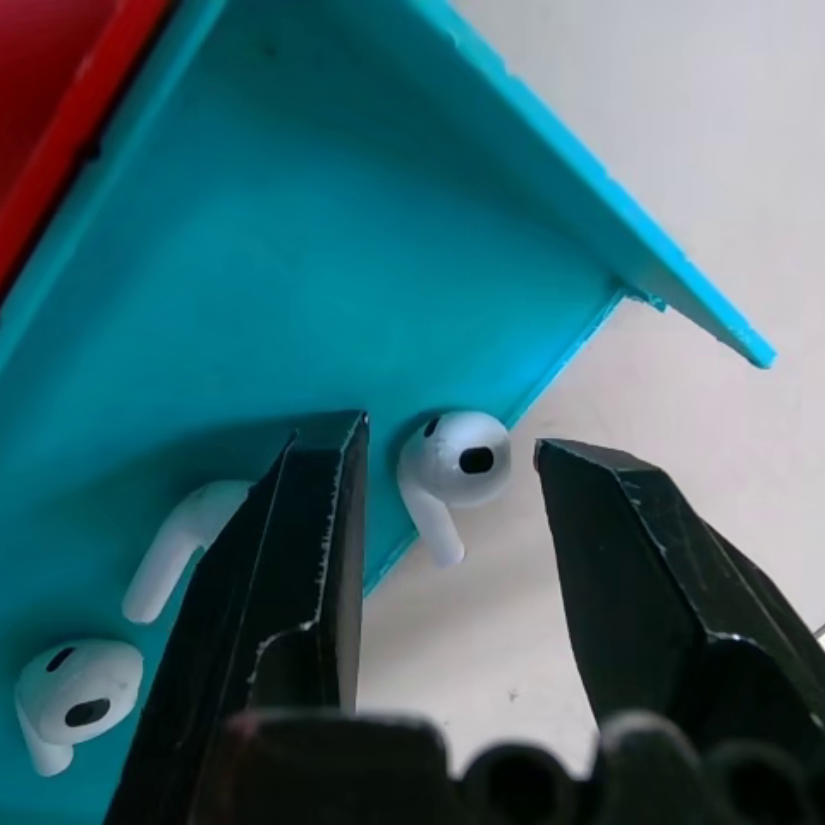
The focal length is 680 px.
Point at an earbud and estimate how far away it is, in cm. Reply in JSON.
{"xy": [454, 463], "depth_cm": 10.2}
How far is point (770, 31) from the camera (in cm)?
9.5
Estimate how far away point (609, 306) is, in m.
0.108
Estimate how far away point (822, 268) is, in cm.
11.7
